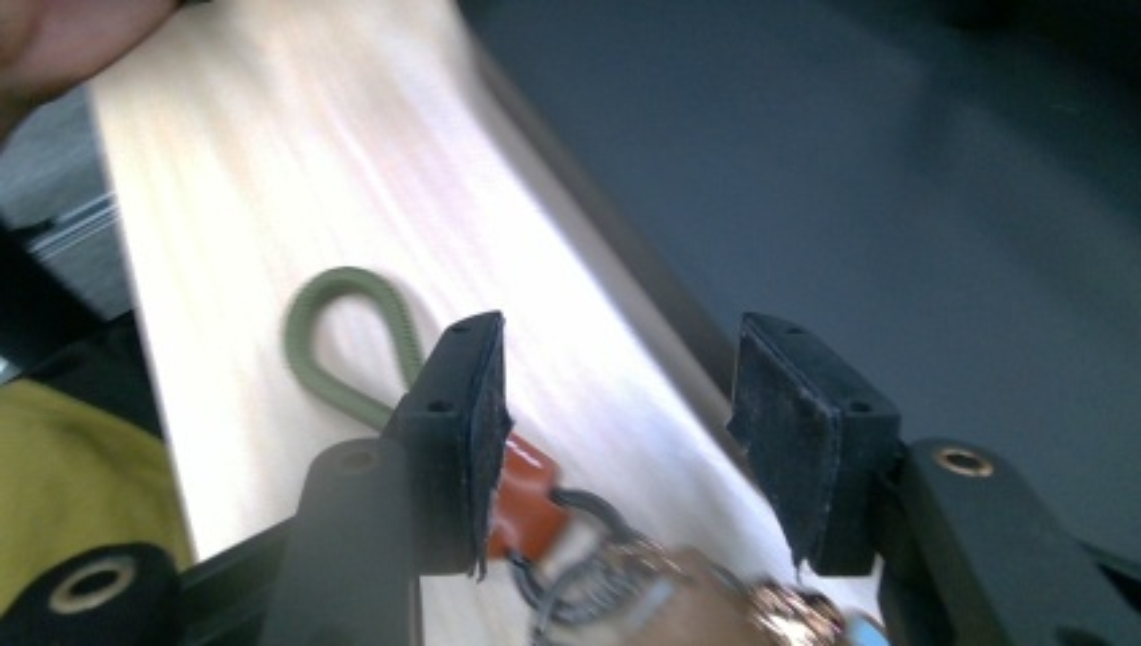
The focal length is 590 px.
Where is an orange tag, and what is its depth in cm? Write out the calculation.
Location: (528, 518)
Endpoints: (522, 556), (541, 452)
Size in pixels = √((541 − 522)² + (556 − 452)²) = 106 px
Actual size ≈ 2.4 cm
Depth = focal length × actual size ÷ size in pixels = 590 × 2.4 ÷ 106 = 13.4 cm
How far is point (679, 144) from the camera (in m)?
0.183
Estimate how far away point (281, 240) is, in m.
0.186
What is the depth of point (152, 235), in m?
0.194
